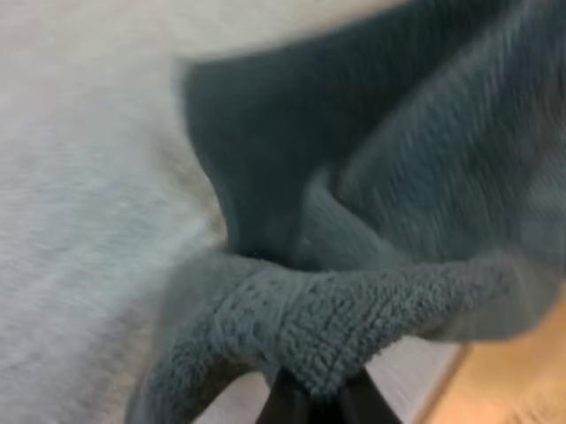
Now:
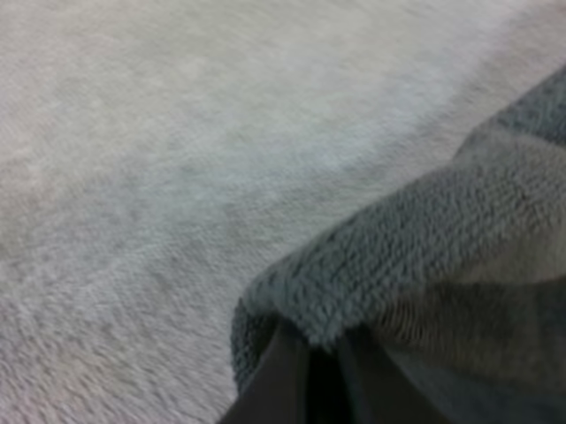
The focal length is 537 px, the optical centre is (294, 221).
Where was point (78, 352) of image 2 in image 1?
out of view
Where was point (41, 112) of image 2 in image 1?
out of view
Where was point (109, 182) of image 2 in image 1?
out of view
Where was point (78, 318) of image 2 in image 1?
out of view
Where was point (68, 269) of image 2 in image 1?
out of view
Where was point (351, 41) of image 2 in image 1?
out of view
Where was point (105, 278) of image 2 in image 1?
out of view
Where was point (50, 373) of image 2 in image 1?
out of view
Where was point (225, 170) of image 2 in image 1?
out of view
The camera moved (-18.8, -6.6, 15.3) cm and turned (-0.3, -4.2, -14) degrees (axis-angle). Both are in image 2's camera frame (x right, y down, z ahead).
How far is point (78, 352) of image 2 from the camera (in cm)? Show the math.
In image 1: out of view, so can't triangulate
Estimated depth ≈ 17.0 cm
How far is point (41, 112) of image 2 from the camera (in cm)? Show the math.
In image 1: out of view, so can't triangulate
Estimated depth ≈ 18.8 cm
